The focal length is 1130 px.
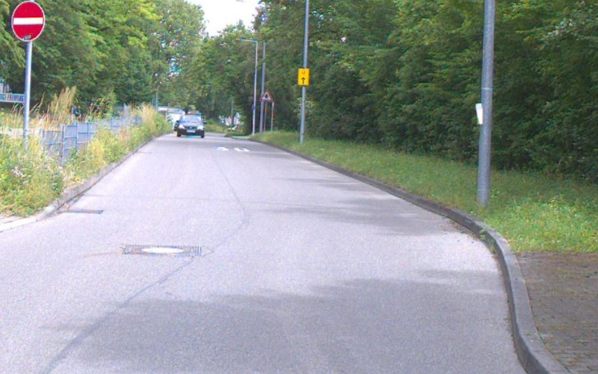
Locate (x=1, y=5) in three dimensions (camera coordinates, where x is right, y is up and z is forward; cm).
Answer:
(-1503, 870, 5597)

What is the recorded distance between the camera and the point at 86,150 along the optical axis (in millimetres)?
21390

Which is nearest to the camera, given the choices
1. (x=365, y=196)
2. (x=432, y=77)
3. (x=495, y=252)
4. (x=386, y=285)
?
(x=386, y=285)

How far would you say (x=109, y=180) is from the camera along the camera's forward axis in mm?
21742

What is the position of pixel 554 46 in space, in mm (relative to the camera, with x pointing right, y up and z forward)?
(4164, 2197, 18702)

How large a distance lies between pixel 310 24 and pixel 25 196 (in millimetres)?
37765

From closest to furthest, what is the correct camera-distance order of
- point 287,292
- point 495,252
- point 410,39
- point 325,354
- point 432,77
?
point 325,354 → point 287,292 → point 495,252 → point 432,77 → point 410,39

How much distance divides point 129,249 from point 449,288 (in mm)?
3554

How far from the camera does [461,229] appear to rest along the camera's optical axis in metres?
15.1

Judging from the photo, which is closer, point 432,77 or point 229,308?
point 229,308

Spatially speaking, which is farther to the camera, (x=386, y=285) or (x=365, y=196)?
(x=365, y=196)

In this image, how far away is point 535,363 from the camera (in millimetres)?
6887

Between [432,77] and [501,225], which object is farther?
[432,77]

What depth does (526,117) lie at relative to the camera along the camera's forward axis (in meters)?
23.7

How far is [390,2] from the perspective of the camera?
35765mm

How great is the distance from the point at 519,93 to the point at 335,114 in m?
21.8

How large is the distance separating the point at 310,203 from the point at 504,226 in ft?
16.8

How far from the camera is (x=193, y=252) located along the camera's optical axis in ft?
38.8

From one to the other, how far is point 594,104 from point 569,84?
2.66 feet

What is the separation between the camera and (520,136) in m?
22.9

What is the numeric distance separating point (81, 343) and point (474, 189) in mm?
11936

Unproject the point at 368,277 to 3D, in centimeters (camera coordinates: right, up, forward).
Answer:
(63, -79, 1053)

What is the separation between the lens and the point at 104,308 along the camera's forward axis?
846cm
